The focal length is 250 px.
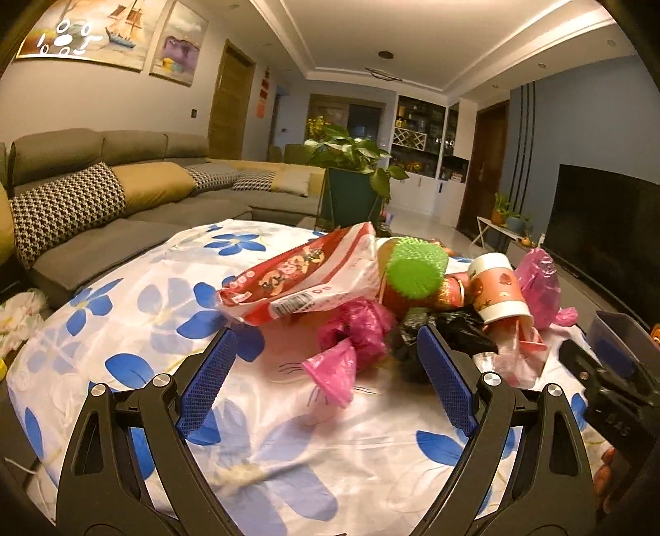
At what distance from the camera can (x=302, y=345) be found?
21.4cm

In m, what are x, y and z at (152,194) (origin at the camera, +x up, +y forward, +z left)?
(0.387, 1.147, 0.999)

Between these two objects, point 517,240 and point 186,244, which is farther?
point 517,240

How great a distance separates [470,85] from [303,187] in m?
3.32

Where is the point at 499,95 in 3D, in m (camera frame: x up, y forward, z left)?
(2.541, 2.503, -2.607)

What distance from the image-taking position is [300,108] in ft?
14.28

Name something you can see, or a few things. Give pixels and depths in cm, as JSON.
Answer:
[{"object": "flowered cloth", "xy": [135, 313], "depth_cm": 17.6}, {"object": "snack bag", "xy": [305, 276], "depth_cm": 21.9}]

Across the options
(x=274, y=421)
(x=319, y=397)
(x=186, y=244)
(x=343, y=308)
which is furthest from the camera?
(x=186, y=244)

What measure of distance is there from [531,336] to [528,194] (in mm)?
2976

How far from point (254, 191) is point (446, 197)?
3.56 metres

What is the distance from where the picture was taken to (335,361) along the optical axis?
0.508 feet

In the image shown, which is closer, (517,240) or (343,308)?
(343,308)

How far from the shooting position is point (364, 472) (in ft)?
0.36

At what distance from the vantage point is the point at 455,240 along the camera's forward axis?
311.4cm

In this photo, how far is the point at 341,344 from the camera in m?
0.17

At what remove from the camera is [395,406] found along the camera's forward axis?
0.16 metres

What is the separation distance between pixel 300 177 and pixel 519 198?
252.1cm

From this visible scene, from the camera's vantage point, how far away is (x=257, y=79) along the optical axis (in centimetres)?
289.2
